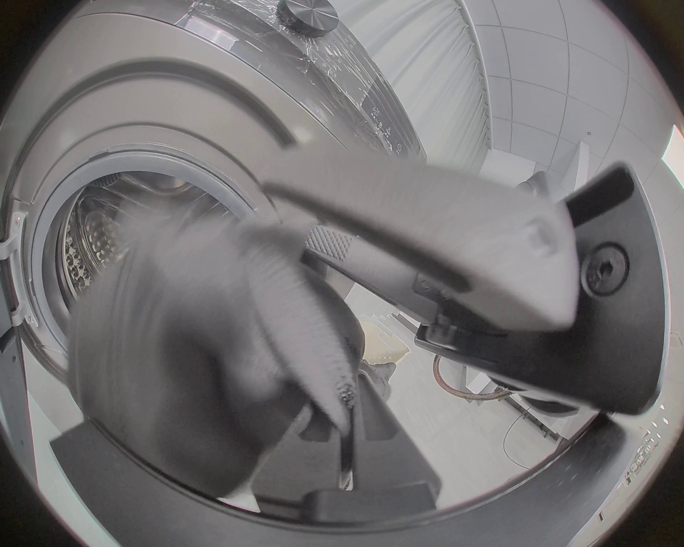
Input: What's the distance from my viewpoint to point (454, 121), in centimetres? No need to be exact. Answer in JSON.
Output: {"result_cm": 112}
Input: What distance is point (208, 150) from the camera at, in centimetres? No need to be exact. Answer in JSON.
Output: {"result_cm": 12}
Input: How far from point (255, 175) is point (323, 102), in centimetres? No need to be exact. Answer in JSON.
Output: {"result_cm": 10}
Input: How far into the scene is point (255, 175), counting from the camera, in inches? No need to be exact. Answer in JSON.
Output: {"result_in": 6}
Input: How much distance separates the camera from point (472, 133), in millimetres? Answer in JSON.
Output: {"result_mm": 1399}
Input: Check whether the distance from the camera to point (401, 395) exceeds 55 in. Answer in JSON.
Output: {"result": false}
